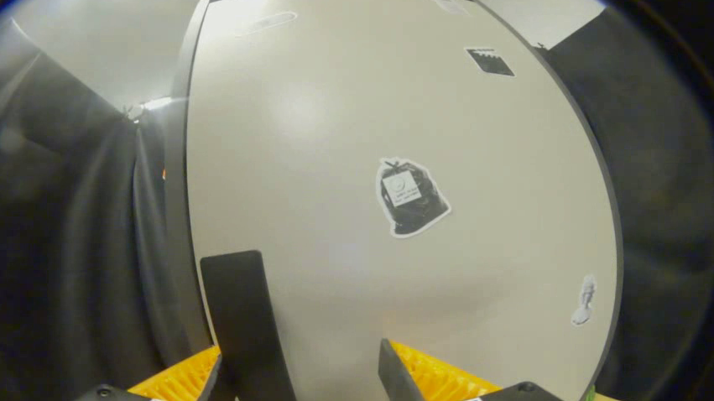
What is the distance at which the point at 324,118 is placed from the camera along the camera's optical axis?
0.172 meters

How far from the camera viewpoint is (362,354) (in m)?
0.134

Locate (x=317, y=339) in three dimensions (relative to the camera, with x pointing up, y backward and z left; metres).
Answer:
(-0.088, -0.134, 0.020)

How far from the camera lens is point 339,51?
0.192 m

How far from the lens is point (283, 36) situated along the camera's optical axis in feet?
0.633

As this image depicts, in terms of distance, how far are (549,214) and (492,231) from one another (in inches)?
2.51

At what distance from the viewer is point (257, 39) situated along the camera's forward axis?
0.623 ft

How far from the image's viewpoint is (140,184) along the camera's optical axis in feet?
2.466

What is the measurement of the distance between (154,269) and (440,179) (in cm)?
87.4

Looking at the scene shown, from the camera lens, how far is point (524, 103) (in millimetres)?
204

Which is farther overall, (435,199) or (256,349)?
(435,199)

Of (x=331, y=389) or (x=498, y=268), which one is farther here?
(x=498, y=268)

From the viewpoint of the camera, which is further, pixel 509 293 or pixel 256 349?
pixel 509 293

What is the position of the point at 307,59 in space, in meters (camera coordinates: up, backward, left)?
(0.127, -0.186, 0.034)

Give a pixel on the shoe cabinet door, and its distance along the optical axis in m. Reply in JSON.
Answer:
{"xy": [365, 132], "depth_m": 0.172}

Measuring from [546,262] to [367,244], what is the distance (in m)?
0.138

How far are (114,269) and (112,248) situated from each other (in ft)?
0.247

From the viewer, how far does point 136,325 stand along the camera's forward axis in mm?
537
